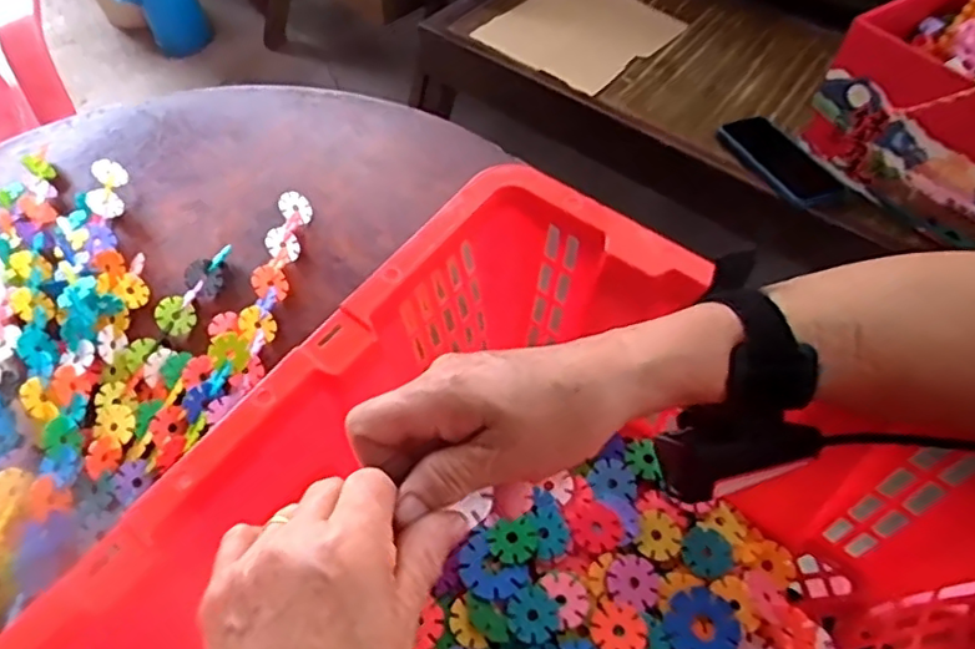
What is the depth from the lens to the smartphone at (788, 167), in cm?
94.0
